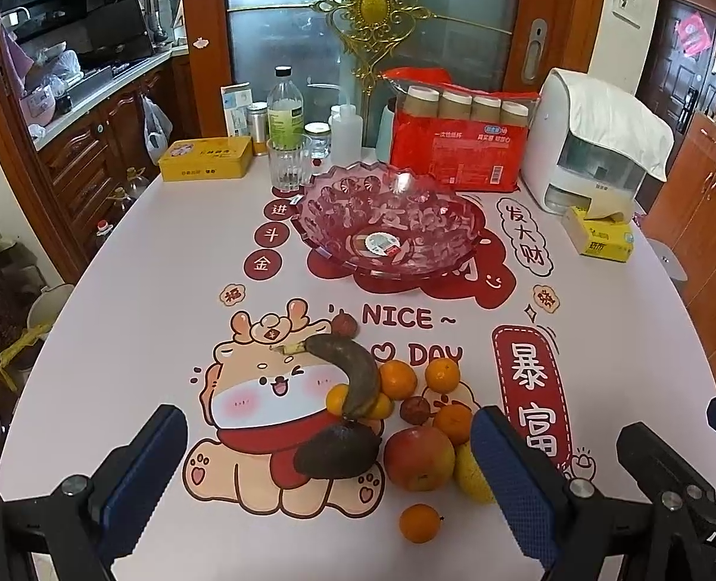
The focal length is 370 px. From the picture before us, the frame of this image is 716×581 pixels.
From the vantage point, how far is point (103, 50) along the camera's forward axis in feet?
4.29

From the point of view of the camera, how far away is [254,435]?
14.02 inches

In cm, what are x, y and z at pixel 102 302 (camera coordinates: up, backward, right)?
(-1.4, -45.0, -37.8)

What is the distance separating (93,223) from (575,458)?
1.78m

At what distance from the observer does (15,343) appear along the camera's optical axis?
0.93 metres

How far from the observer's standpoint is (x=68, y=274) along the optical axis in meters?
1.13

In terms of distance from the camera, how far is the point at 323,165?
722 millimetres

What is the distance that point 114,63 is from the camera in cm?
140.0

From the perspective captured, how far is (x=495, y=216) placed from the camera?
0.66 meters

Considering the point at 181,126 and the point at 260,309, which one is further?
the point at 181,126

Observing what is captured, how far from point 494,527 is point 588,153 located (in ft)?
2.16

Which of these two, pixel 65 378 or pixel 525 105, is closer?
pixel 65 378

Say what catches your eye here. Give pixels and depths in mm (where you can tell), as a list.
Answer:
- red package [458, 144]: 618 mm
- white appliance [595, 144]: 527 mm
- yellow tin [206, 159]: 644 mm
- empty pink glass bowl [389, 221]
- red apple [419, 458]: 302 mm
- yellow tissue box [599, 233]: 586 mm

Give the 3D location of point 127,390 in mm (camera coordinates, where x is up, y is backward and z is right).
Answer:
(-119, -368, -277)

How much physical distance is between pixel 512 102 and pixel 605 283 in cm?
38.5

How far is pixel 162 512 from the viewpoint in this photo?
0.930ft

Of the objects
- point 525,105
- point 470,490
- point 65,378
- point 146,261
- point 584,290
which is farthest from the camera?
point 525,105

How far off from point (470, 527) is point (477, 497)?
41 millimetres
